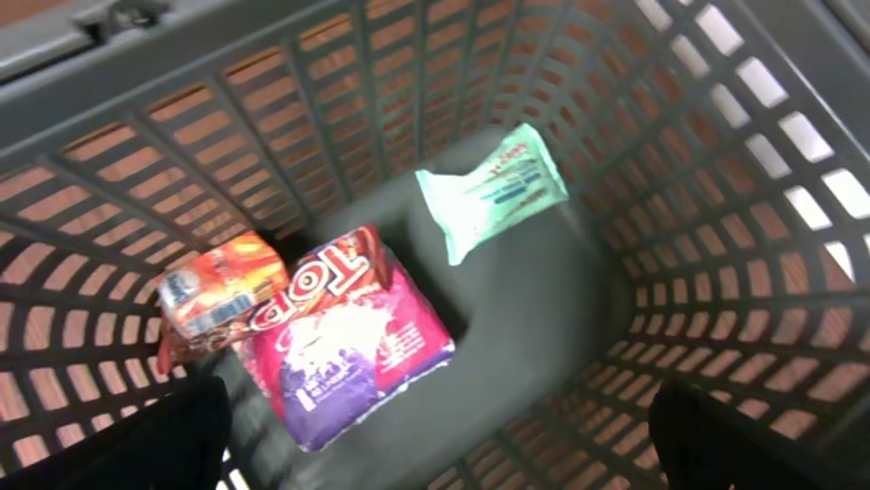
To approach the orange snack pack at (234,276) from its side facing toward the gripper, should you come in from the left or right, in the camera's view?
Answer: right
Sweeping a ruler's edge top-to-bottom across the picture, which object does it meet first, the mint wipes pack at (481,202) or the orange snack pack at (234,276)?
Answer: the mint wipes pack
Is it true that the orange snack pack at (234,276) is anywhere but the left half of the image?
Answer: no
